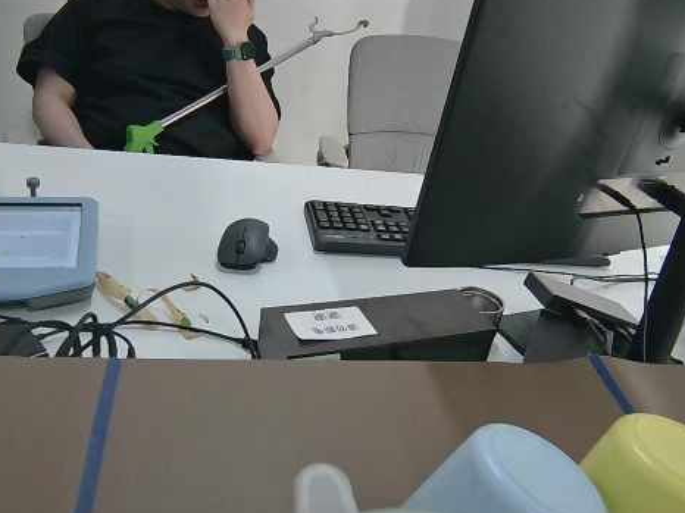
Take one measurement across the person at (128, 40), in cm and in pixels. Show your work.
Physical size ≈ 51.4 cm
Endpoints: (36, 40), (266, 40)
Size in pixels = 266 - 36 = 230 px
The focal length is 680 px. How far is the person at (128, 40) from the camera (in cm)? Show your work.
Distance = focal length × physical size / size in pixels = 680 × 51.4 / 230 = 152.0 cm
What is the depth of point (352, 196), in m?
1.101
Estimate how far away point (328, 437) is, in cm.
46.8
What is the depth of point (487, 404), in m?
0.524
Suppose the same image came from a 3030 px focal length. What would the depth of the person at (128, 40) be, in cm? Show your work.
Distance = focal length × physical size / size in pixels = 3030 × 51.4 / 230 = 677.1 cm
